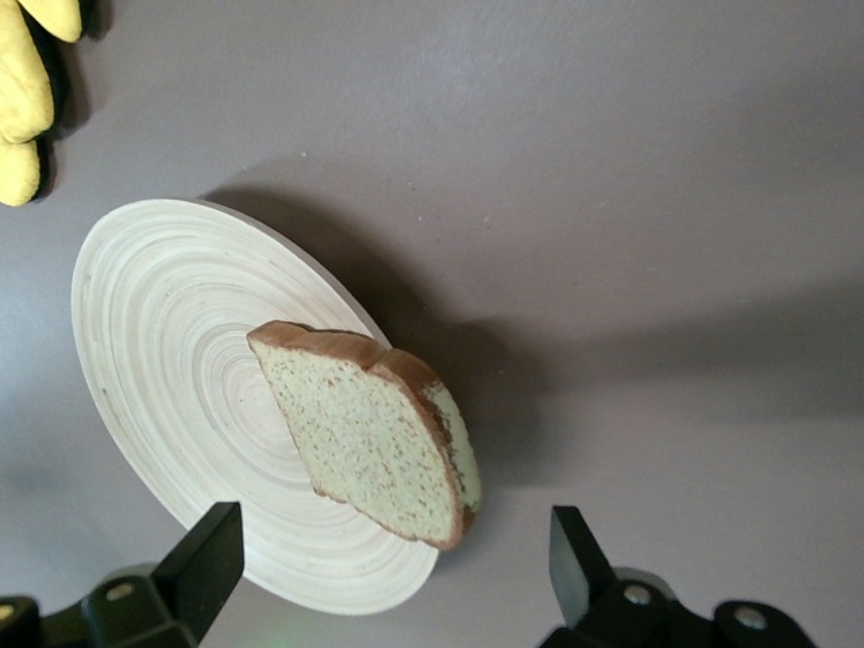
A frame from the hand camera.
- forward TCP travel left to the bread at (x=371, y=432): 0.088 m
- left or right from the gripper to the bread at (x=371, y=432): left
